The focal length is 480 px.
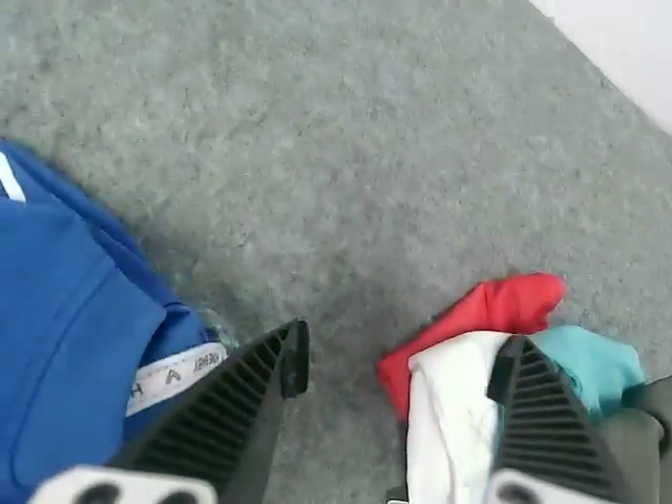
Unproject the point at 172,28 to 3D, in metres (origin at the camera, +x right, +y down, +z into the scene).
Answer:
(-0.083, -0.116, 0.254)

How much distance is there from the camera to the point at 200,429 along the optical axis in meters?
0.088

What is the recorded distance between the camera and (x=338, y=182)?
0.922 ft

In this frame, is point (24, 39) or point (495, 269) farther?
point (495, 269)

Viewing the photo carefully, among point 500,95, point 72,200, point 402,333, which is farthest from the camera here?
point 500,95

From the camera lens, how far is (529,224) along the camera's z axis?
0.350 metres

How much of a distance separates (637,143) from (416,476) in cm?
37.0

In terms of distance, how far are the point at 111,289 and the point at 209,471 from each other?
14.4cm

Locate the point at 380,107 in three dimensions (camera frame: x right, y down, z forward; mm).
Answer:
(32, -90, 307)

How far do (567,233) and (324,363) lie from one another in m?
0.229

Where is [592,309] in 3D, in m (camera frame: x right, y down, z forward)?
(0.201, 0.047, 0.366)

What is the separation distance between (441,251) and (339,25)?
0.518 feet

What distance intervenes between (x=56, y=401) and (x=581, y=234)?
1.196 feet

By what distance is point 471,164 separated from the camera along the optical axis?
33.4cm

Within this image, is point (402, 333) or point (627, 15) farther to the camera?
point (627, 15)

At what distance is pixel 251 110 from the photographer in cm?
26.4

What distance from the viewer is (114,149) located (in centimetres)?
22.8

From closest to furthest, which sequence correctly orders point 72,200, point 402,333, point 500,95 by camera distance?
point 72,200 < point 402,333 < point 500,95

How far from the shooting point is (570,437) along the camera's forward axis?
0.086 m

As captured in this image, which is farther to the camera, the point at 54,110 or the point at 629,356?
the point at 629,356

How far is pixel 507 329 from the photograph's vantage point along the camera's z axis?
30.1 cm

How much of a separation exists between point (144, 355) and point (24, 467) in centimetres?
5.8

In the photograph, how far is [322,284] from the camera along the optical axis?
0.865ft
